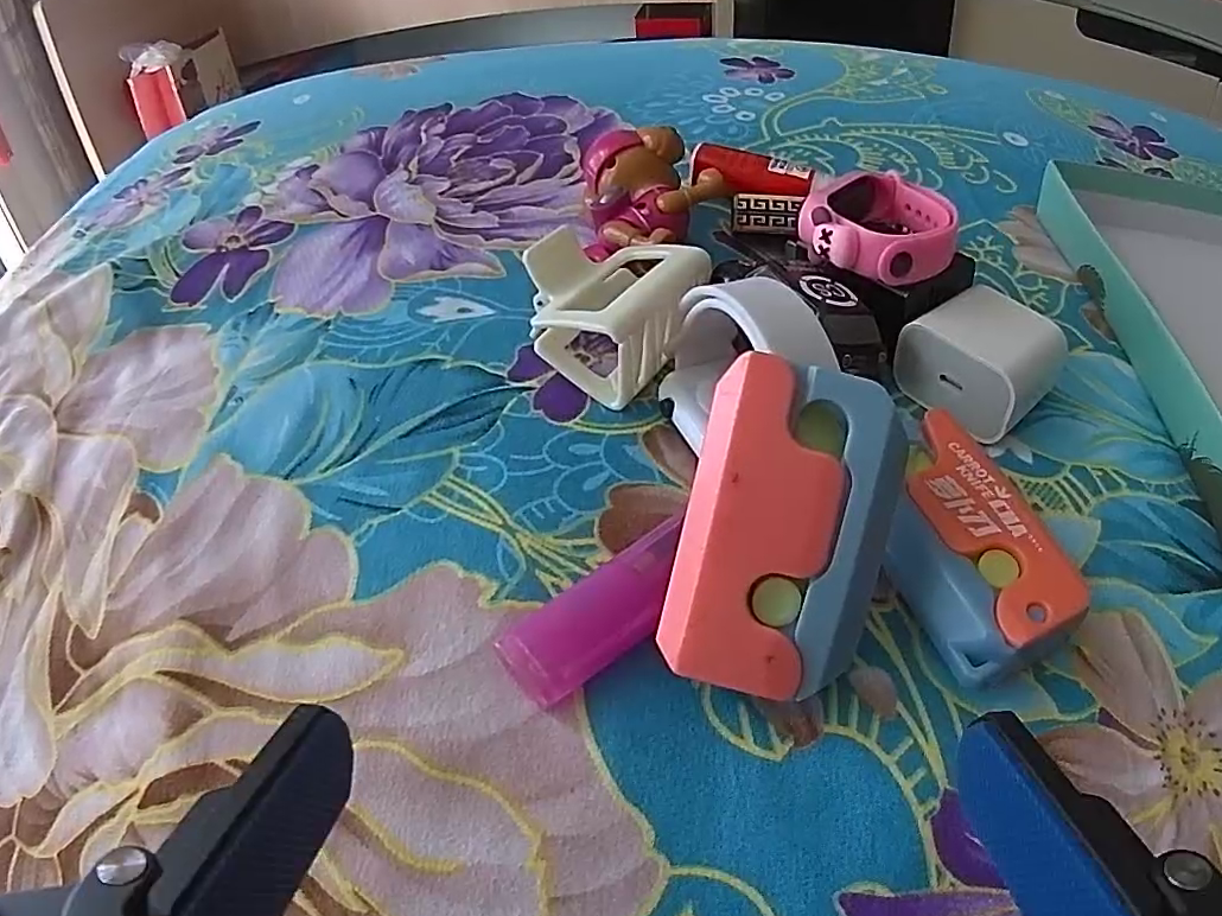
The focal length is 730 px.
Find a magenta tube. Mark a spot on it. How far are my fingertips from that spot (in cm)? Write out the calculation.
Where the fingertips would meet: pixel (648, 688), depth: about 13.1 cm
Magenta tube: pixel (596, 618), depth: about 16.1 cm
Ahead = object depth - fingertip depth = 16.1 - 13.1 = 3.0 cm
Right of the fingertips: about -1.2 cm
Down from the fingertips: about -0.8 cm
Straight-line distance = sqrt(ahead^2 + right^2 + down^2) = sqrt(3.0^2 + (-1.2)^2 + (-0.8)^2) = 3.3 cm
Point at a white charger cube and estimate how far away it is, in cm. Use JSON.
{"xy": [981, 363], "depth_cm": 19.0}
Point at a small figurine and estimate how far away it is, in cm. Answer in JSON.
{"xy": [631, 179], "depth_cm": 25.9}
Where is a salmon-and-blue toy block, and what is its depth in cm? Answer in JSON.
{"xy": [785, 523], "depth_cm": 14.7}
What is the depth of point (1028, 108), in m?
0.362
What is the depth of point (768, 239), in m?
0.275
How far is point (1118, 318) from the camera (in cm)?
22.5
